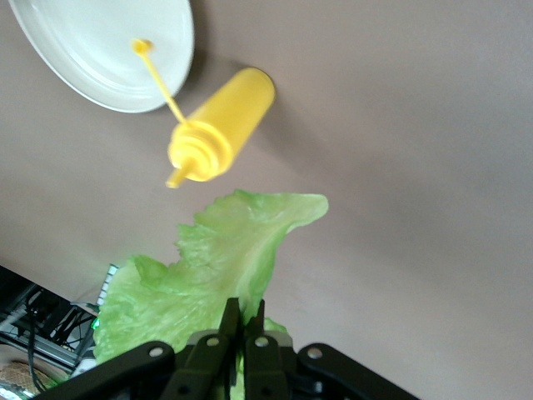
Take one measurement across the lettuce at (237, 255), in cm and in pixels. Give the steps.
Real size: about 15.9 cm
Edge pixels: (95, 353), (324, 197)
Size in pixels = sqrt((324 - 95)^2 + (353 - 197)^2) = 277 px
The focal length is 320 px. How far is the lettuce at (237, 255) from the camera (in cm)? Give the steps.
Depth = focal length * real size / size in pixels = 320 * 15.9 / 277 = 18.4 cm
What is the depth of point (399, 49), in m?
0.28
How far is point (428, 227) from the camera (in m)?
0.38
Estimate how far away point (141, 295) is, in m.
0.18
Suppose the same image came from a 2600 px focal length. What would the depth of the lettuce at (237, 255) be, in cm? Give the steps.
Depth = focal length * real size / size in pixels = 2600 * 15.9 / 277 = 149.2 cm
